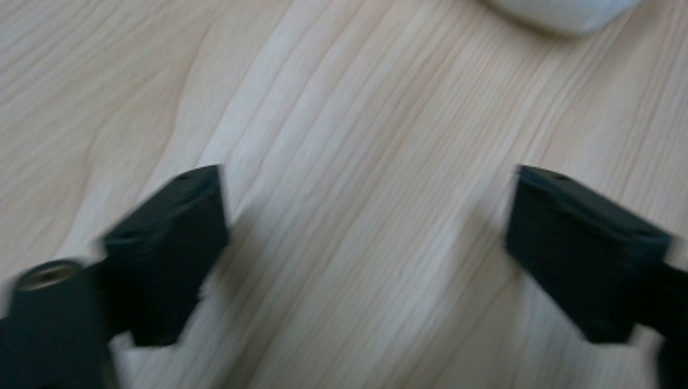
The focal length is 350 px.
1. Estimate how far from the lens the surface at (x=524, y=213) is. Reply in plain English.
The z-distance from the camera to the surface at (x=524, y=213) is 8cm.
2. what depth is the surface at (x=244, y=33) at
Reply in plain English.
The camera sees the surface at (x=244, y=33) at a depth of 13cm.
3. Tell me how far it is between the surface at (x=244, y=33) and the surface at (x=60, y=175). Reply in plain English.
A straight line from the surface at (x=244, y=33) to the surface at (x=60, y=175) would be 8cm long.
